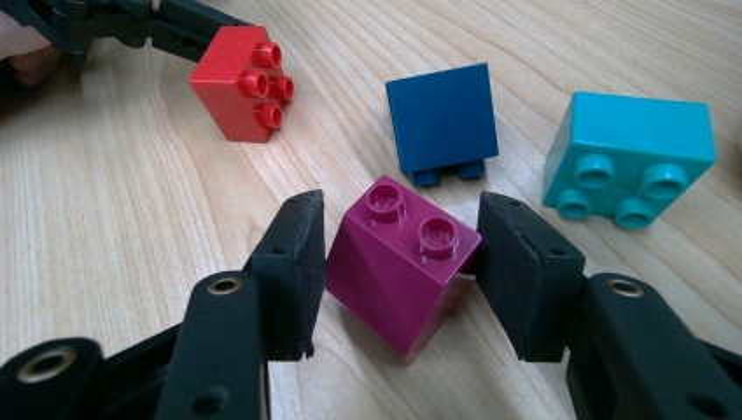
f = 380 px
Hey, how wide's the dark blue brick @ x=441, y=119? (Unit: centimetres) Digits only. 3.1
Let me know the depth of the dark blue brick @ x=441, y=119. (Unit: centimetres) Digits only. 11.7
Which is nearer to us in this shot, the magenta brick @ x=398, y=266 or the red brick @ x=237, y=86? magenta brick
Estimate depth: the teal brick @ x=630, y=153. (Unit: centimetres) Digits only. 9.3
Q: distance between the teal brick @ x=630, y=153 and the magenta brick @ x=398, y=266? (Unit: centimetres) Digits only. 6.6
